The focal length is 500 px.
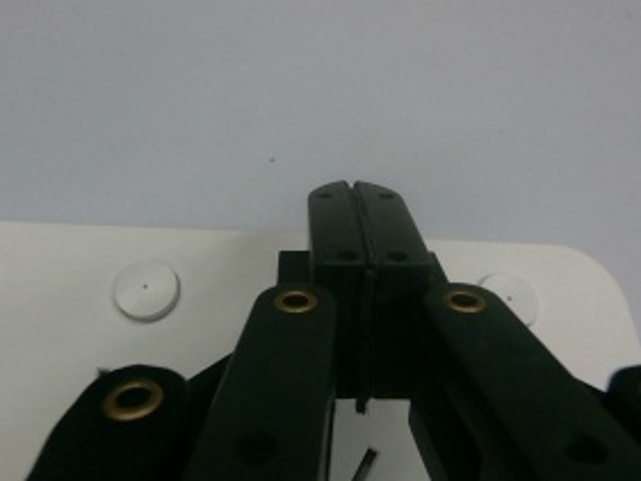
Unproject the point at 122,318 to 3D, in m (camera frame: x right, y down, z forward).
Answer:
(-0.044, 0.017, 0.109)

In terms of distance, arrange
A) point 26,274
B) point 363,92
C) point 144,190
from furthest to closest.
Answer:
1. point 363,92
2. point 144,190
3. point 26,274

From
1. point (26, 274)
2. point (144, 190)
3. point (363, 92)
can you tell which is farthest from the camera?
point (363, 92)

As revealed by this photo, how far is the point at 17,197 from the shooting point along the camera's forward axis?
0.156 metres

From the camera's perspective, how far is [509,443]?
0.169ft

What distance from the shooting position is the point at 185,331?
0.355ft

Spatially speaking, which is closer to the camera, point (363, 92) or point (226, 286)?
point (226, 286)

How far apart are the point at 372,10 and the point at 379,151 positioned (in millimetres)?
75

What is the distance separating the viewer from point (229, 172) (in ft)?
0.545

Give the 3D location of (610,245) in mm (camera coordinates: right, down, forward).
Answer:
(96, 2, 164)

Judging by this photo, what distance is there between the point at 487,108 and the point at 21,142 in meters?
0.166

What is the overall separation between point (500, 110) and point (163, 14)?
13.8 cm

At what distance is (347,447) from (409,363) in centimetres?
2.8

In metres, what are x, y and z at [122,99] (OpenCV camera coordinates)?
(-0.071, -0.051, 0.177)

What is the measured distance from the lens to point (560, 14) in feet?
0.716

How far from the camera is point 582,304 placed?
118mm

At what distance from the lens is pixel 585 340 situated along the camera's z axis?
0.114 metres

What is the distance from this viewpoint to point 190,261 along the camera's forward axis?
116mm

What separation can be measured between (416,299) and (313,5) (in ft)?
0.551

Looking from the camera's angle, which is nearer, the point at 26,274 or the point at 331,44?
the point at 26,274

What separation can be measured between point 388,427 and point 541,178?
0.114m

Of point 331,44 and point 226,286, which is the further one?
point 331,44

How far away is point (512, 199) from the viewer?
0.169m
